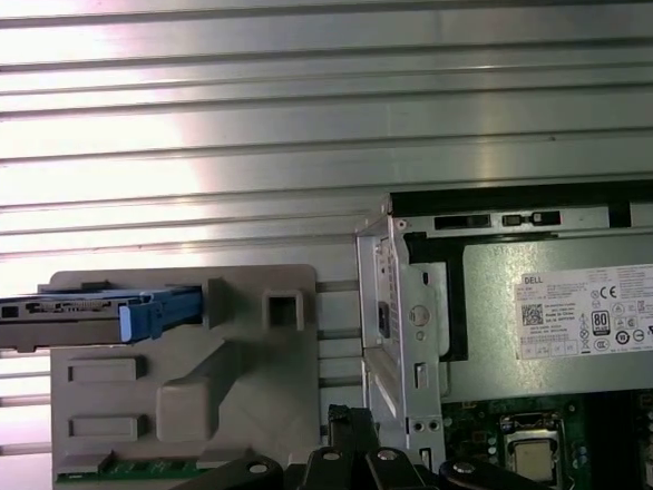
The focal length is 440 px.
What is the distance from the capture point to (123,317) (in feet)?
0.665

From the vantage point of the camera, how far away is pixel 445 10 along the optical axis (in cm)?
38.2

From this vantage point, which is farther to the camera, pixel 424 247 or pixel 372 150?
pixel 372 150

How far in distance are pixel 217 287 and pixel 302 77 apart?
191mm

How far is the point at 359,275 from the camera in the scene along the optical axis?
1.193 feet

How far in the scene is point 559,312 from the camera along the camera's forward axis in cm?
21.4

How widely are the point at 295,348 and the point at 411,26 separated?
291 mm

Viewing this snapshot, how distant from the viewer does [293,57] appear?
1.237 feet

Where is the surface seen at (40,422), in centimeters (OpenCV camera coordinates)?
(-23.6, 14.7, 35.7)

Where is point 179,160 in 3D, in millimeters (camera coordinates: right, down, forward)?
(-123, -71, 370)

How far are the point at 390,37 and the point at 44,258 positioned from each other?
34.8 cm

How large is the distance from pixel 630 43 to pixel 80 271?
1.672ft

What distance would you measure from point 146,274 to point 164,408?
16.7 centimetres

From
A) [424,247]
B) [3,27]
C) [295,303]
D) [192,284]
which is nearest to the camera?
[424,247]

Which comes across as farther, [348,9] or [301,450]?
[348,9]

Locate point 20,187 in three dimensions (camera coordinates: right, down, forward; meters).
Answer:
(-0.258, -0.048, 0.367)

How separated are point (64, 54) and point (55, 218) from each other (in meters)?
0.141

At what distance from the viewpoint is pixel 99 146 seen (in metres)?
0.370

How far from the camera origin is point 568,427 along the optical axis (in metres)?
0.350

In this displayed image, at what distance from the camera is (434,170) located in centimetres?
37.6

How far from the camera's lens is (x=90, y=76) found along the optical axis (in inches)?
14.65

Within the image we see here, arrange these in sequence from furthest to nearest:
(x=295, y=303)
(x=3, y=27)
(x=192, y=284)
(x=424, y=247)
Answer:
(x=3, y=27) > (x=295, y=303) > (x=192, y=284) > (x=424, y=247)

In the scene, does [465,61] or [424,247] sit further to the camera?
[465,61]
